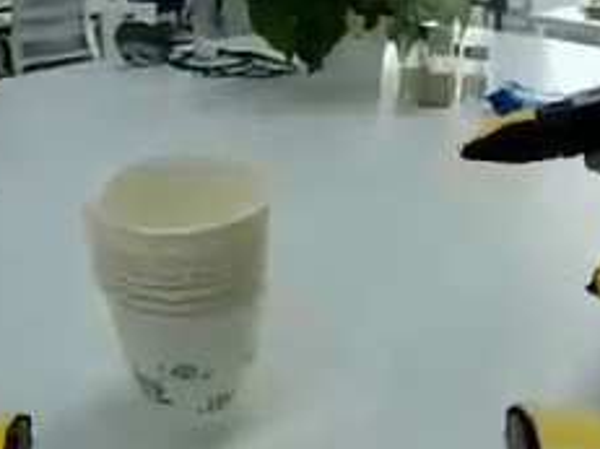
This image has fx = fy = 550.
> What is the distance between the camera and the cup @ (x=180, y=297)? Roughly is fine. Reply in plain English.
The cup @ (x=180, y=297) appears at a camera distance of 195 mm.
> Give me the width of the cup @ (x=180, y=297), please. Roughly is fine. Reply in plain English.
The physical width of the cup @ (x=180, y=297) comes out to 64 mm.
